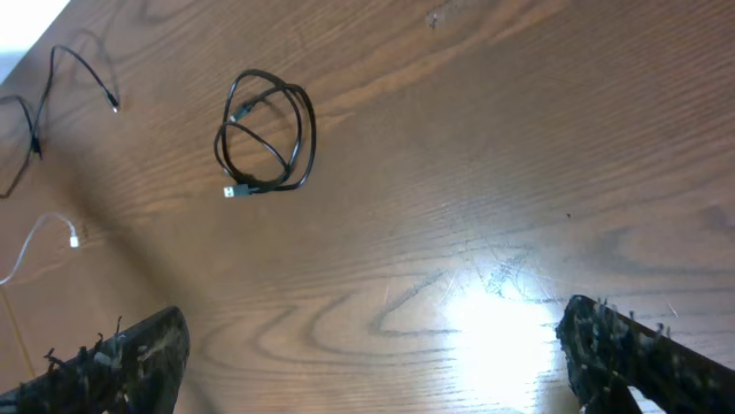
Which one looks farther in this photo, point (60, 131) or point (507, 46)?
point (60, 131)

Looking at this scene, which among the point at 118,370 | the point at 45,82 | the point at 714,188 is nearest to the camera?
the point at 118,370

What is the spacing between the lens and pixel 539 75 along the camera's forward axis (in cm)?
30.5

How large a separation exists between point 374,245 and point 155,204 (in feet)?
1.166

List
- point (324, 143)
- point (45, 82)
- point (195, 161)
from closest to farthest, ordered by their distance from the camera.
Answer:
point (324, 143) < point (195, 161) < point (45, 82)

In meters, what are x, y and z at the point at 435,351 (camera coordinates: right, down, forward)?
(0.075, 0.153, 0.388)

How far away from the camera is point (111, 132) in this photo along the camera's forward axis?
565 mm

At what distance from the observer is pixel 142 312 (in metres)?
0.607

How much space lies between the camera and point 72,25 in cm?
56.4

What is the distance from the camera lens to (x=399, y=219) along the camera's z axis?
0.381 metres

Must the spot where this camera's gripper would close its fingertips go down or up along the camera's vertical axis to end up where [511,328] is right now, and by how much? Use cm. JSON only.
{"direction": "down", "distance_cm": 8.1}

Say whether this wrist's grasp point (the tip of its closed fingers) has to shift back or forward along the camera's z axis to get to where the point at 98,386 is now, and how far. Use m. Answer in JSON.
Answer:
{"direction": "back", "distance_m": 0.030}

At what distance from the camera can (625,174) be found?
0.952ft

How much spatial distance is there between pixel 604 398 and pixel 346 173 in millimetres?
336

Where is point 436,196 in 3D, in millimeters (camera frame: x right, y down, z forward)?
(70, -9, 360)

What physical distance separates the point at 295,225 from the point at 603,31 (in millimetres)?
345

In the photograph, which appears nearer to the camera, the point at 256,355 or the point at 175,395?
the point at 175,395

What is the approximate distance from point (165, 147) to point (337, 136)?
275mm

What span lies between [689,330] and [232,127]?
1.606 feet

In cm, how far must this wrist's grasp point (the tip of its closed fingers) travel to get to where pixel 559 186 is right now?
27.7

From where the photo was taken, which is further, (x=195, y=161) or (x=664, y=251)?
(x=195, y=161)

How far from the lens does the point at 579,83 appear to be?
0.964 ft

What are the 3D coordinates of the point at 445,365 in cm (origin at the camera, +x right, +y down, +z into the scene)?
(8.4, 16.6, 38.6)

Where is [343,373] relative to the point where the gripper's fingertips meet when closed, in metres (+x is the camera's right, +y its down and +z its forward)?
(-0.024, 0.167, 0.351)

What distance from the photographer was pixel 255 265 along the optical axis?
0.479m

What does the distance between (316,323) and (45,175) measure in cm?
60.0

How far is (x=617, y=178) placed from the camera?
29.3cm
